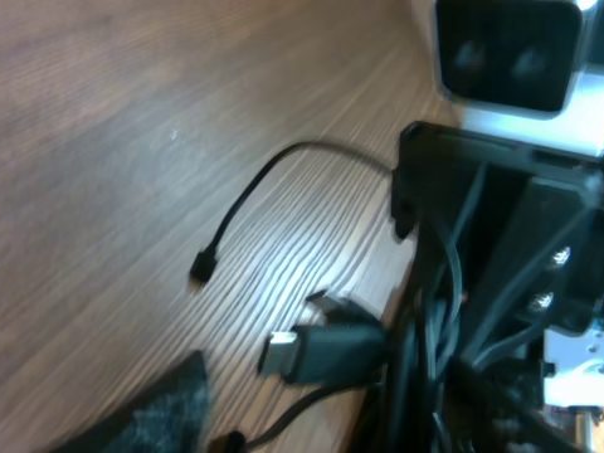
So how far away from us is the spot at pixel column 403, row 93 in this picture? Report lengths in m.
0.621m
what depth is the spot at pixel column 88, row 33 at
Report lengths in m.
0.277m
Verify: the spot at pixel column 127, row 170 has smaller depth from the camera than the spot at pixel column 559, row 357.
yes
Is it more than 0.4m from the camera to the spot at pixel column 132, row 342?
no
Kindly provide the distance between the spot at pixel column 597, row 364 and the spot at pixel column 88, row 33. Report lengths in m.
0.457m
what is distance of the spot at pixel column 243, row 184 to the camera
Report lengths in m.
0.351m
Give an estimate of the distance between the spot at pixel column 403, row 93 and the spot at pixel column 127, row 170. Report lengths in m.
0.468m
